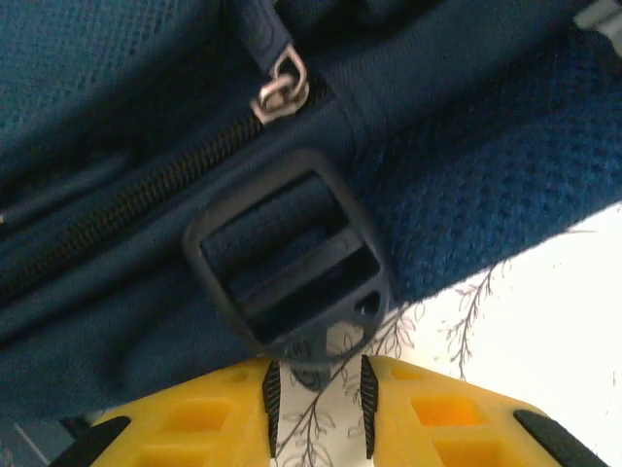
(1) What's the distance to the spot at (x=78, y=241) from the camera position? Measure in mm.
Solution: 80 millimetres
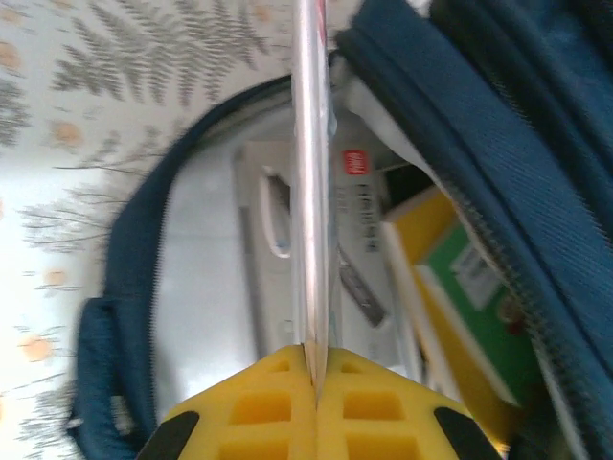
(2) What's the distance to the spot at (x=146, y=101) from the camera position? Measure in mm.
Solution: 261 millimetres
